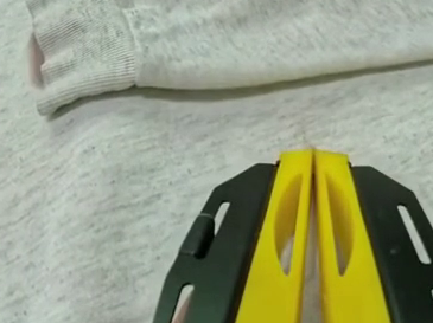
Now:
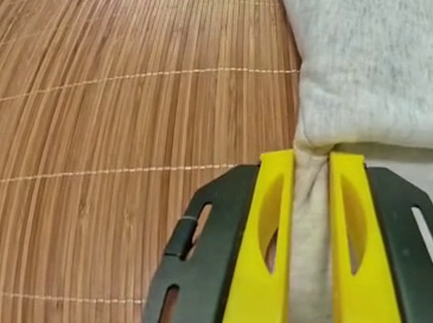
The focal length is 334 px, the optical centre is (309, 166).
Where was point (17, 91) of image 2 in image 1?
out of view
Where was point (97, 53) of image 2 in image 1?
out of view
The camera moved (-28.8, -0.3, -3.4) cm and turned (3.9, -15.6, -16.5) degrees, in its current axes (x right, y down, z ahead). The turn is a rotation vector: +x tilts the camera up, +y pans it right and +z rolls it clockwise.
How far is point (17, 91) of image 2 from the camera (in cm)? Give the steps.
Match in image 1: out of view, so can't triangulate
Depth ≈ 22.9 cm
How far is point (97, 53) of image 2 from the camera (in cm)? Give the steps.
Match in image 1: out of view, so can't triangulate
Depth ≈ 25.0 cm
